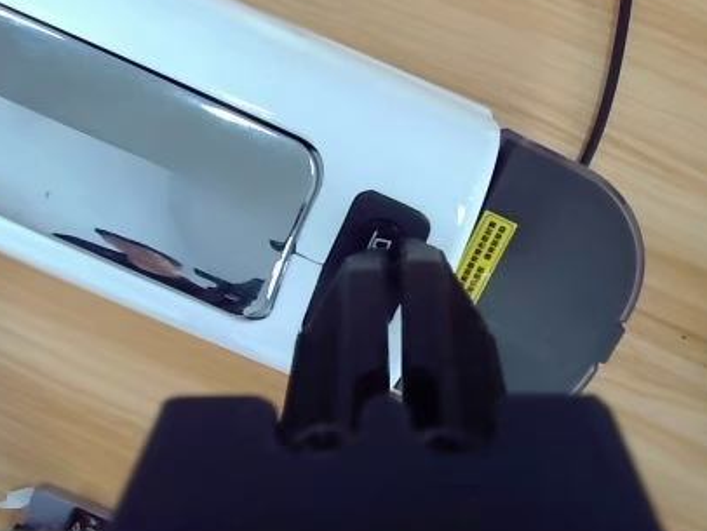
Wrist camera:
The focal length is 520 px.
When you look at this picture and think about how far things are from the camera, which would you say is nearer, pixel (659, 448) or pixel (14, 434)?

pixel (659, 448)

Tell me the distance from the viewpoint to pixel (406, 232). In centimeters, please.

12.7

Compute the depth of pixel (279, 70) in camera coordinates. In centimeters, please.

13.3

